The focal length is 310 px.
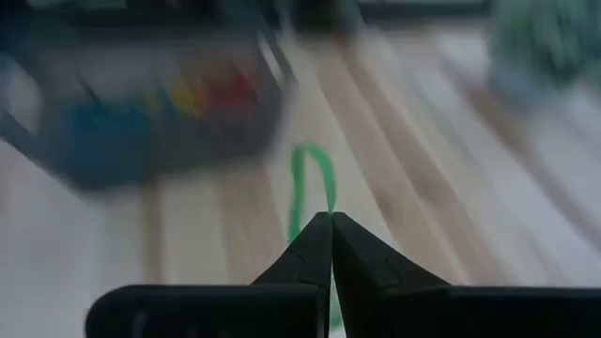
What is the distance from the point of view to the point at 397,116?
0.340 meters

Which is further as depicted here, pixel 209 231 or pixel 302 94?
pixel 302 94

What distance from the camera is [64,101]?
0.950 feet

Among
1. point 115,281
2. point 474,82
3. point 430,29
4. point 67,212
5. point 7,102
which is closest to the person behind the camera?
point 115,281

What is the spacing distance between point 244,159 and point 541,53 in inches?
12.69

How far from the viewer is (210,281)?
21.4cm

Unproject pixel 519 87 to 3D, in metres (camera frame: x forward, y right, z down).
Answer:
(0.363, 0.262, -0.100)

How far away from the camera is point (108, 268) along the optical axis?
0.211 meters

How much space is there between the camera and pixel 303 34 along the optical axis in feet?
1.369

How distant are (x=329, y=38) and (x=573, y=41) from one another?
0.262m

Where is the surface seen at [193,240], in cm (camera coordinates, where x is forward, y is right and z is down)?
(23.0, -8.1, 5.3)

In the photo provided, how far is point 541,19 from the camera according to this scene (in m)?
0.299

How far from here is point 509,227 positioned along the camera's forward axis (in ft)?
0.890

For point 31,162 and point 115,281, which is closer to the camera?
point 115,281

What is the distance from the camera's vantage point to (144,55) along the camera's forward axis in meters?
0.343

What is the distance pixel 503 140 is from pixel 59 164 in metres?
0.425

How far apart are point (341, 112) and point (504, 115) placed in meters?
0.203

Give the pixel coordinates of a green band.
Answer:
(308, 183)
